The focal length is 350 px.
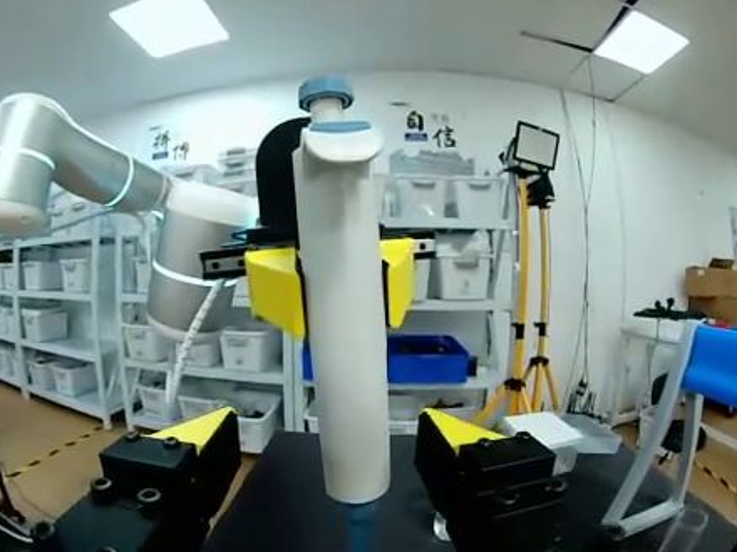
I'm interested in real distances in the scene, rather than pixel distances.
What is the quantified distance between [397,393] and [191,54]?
2723 millimetres

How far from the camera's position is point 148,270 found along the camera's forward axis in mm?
1874

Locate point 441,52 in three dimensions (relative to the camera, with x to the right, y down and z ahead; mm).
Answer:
(548, -1556, 2084)

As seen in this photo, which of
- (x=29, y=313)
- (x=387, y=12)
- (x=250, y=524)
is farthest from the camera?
(x=29, y=313)

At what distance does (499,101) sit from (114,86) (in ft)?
10.047

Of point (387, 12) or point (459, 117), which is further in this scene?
point (459, 117)

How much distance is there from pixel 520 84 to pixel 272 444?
113.99 inches

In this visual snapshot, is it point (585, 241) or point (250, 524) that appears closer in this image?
point (250, 524)

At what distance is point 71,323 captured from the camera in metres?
2.325

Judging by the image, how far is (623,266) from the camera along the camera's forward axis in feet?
7.526

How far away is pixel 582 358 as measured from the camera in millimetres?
2269

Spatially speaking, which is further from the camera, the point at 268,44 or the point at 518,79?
the point at 518,79

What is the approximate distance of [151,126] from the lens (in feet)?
7.830

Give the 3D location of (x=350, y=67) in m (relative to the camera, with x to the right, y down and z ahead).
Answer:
(-0.094, -1.559, 2.318)

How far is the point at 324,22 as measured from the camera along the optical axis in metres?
1.772

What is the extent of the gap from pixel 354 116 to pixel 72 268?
2277 millimetres

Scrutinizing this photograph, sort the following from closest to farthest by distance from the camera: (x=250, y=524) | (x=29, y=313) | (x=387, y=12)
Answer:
(x=250, y=524), (x=387, y=12), (x=29, y=313)

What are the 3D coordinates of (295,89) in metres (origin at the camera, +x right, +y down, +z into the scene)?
(-0.517, -1.420, 2.372)

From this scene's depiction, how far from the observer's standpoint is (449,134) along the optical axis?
7.652 feet

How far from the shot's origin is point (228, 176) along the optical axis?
1833 millimetres

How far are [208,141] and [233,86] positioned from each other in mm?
513

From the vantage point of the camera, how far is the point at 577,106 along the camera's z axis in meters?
2.323

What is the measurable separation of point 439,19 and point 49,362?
386.0 centimetres
